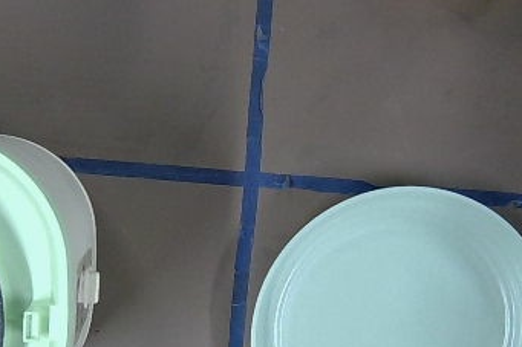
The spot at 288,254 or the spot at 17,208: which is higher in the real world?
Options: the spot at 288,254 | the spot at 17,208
the spot at 17,208
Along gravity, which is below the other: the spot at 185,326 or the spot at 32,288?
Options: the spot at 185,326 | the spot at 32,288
the spot at 185,326
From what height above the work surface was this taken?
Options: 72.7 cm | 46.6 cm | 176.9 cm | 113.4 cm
46.6 cm
